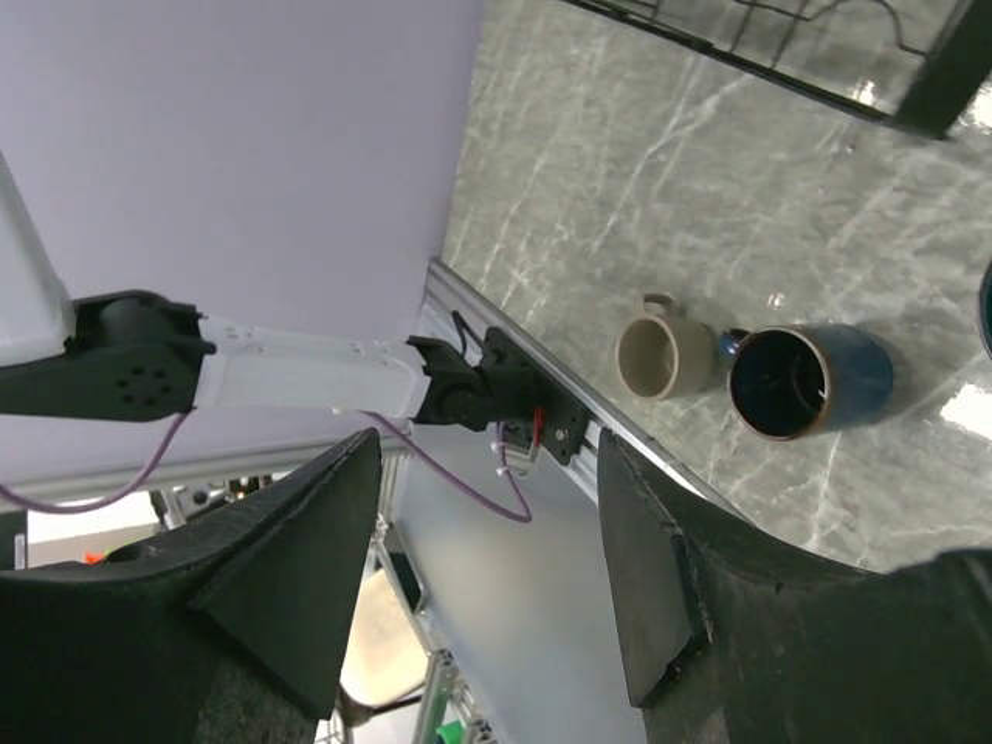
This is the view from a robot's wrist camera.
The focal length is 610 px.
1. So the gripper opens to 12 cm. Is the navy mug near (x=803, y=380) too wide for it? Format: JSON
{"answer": false}
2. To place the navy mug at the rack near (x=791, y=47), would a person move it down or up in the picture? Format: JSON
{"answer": "up"}
